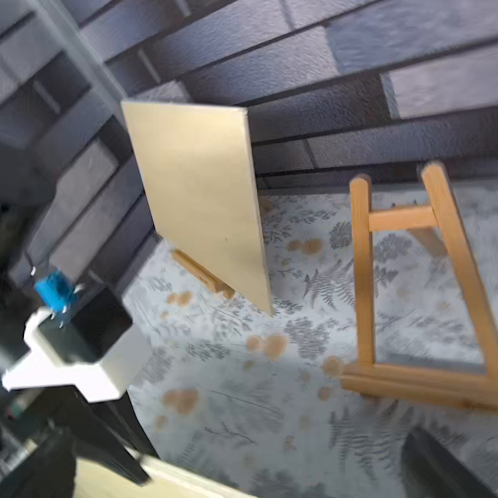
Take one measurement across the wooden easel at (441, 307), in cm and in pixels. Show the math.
Physical size ~ 24.2 cm
Edge pixels: (437, 403), (447, 176)
Size in pixels = sqrt((447 - 437)**2 + (403 - 176)**2) = 227 px
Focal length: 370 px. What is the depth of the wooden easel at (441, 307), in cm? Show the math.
Distance = focal length * physical size / size in pixels = 370 * 24.2 / 227 = 39.4 cm
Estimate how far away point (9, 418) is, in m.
0.214
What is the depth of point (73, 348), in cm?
18.0
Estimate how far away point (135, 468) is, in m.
0.236
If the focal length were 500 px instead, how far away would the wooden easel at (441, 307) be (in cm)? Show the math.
Distance = focal length * physical size / size in pixels = 500 * 24.2 / 227 = 53.3 cm
